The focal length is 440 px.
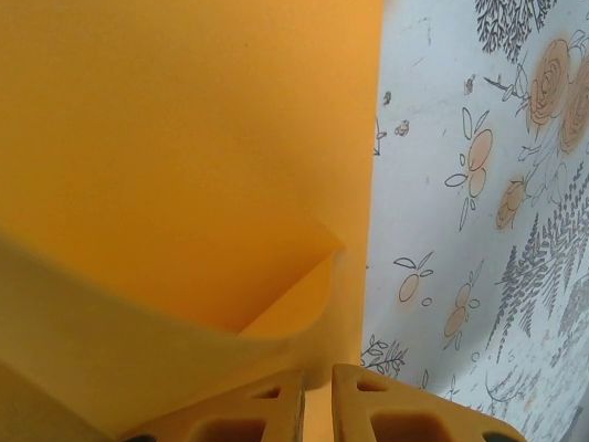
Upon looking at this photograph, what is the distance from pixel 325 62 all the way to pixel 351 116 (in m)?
0.01

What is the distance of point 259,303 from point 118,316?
0.03 meters

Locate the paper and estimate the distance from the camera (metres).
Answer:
(170, 125), 0.060 metres

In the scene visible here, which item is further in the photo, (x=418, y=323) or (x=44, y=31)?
(x=418, y=323)

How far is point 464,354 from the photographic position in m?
0.16

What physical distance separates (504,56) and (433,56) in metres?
0.03

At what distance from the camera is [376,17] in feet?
0.24

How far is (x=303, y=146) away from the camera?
7.6 cm

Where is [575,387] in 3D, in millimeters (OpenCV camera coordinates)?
(309, 183, 462)

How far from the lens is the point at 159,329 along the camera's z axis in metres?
0.07

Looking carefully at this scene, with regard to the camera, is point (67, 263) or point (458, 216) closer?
point (67, 263)

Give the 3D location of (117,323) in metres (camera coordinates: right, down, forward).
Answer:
(-0.025, 0.014, 0.061)

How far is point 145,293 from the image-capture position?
64 millimetres

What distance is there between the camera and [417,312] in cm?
12.3

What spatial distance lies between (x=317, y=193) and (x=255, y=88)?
24 mm

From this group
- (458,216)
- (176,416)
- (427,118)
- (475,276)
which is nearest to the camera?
(176,416)

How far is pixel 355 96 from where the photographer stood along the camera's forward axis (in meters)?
0.08

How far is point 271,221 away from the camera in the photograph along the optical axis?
3.03 inches
